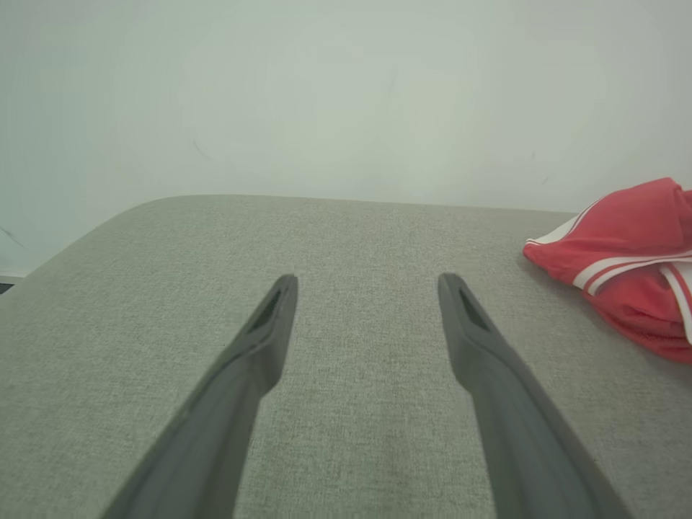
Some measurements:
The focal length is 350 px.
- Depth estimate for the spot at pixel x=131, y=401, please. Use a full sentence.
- Along the camera's viewing axis, the spot at pixel x=131, y=401 is 198 millimetres out.
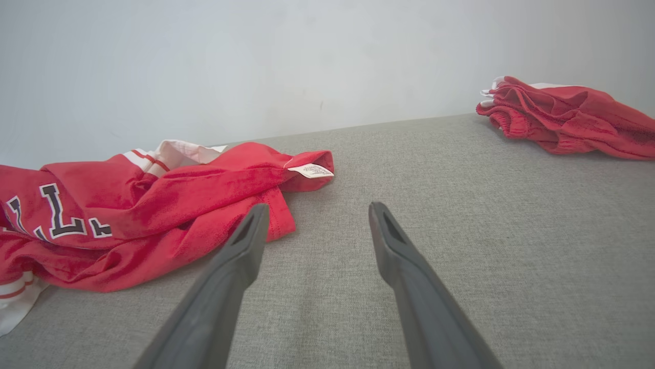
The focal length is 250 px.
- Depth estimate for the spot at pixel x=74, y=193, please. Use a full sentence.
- Along the camera's viewing axis, the spot at pixel x=74, y=193 is 191 millimetres out.
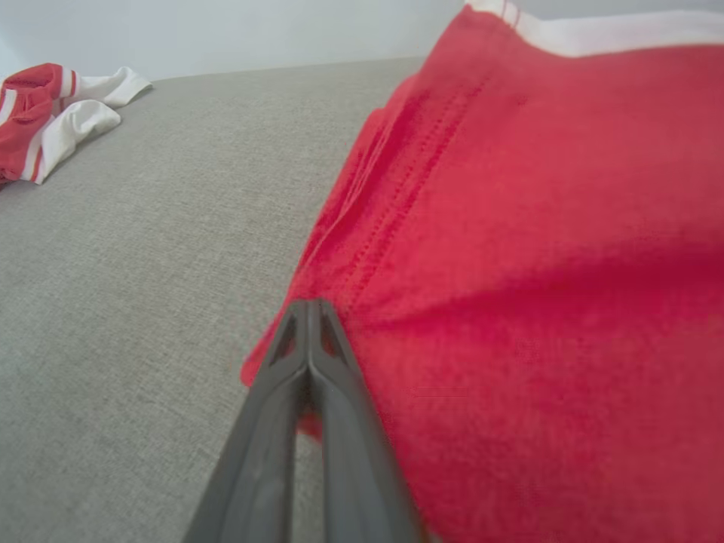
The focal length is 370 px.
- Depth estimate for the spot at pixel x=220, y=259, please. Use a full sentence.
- Along the camera's viewing axis, the spot at pixel x=220, y=259 is 154 millimetres out.
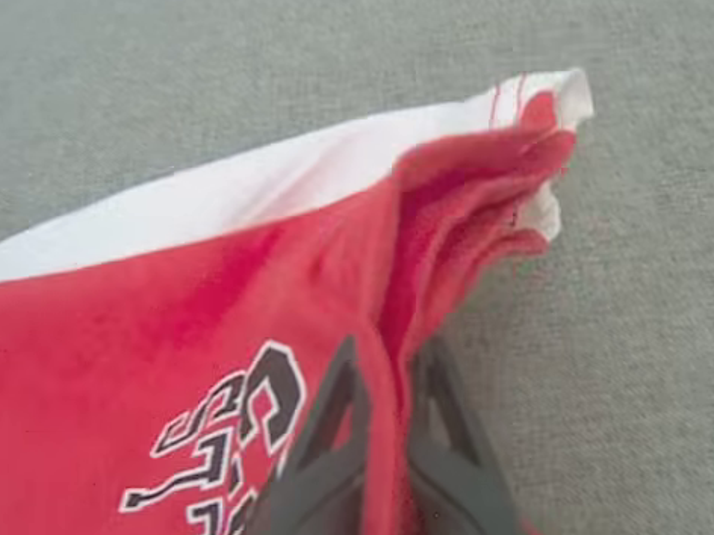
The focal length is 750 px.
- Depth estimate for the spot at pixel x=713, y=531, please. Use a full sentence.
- Along the camera's viewing axis, the spot at pixel x=713, y=531 is 145 millimetres out.
